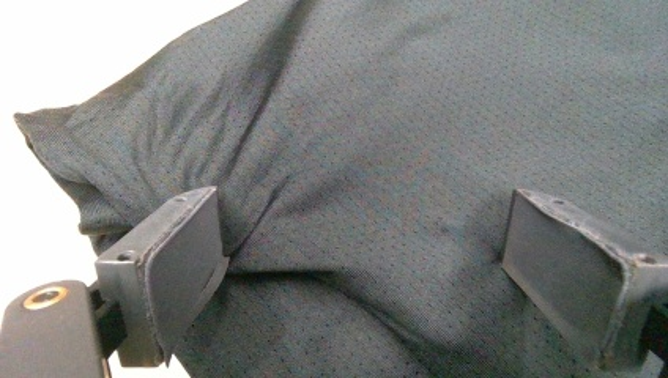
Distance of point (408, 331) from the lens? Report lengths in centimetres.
Roughly 9.0 centimetres from the viewpoint.

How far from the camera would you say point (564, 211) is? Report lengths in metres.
Around 0.077 metres.

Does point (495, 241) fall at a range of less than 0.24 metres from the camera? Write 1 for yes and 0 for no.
1

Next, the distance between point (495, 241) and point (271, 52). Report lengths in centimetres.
I get 9.4 centimetres.

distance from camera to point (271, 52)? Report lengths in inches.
It's roughly 4.6 inches from the lens.

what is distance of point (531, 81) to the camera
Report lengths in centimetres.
Roughly 13.0 centimetres from the viewpoint.

